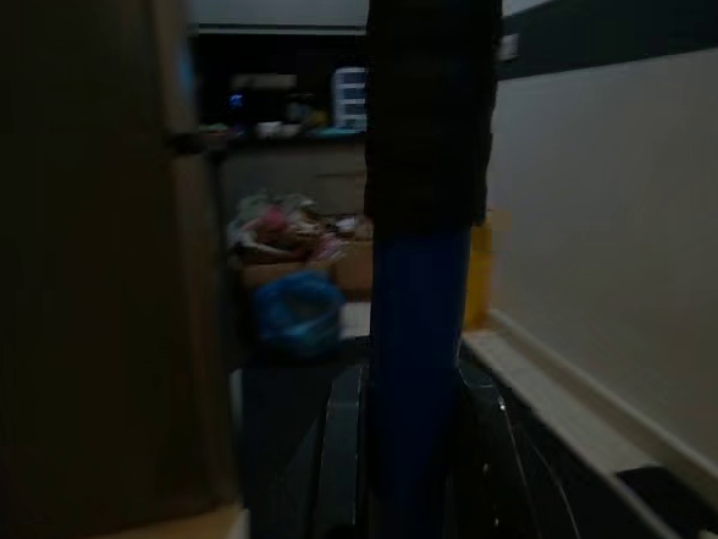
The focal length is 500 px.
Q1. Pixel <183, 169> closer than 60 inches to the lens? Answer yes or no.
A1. Yes.

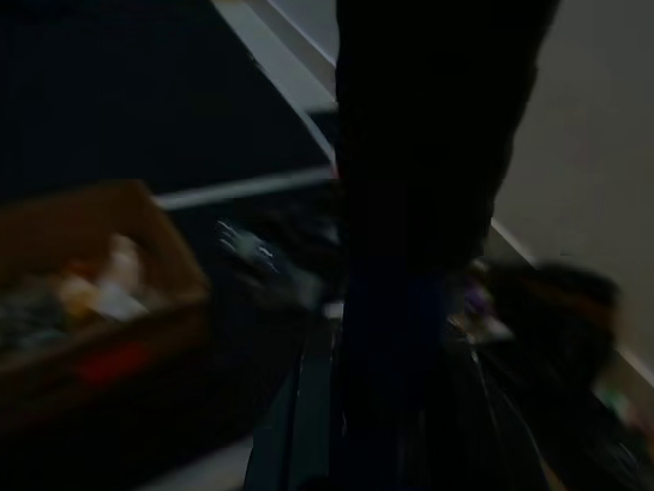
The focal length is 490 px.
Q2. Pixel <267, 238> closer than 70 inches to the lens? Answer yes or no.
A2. Yes.

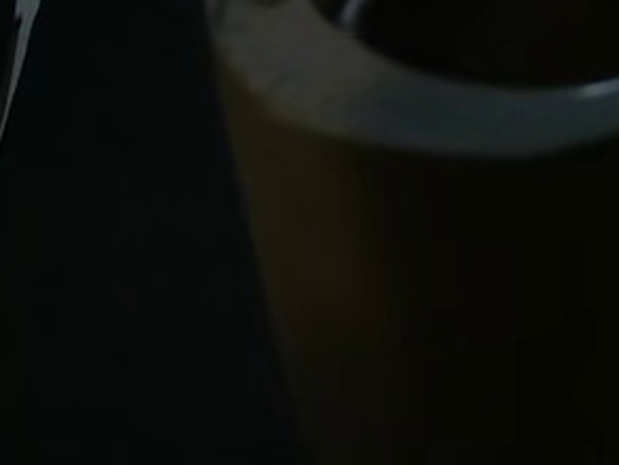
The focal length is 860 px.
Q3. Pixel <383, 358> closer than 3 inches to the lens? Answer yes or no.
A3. Yes.

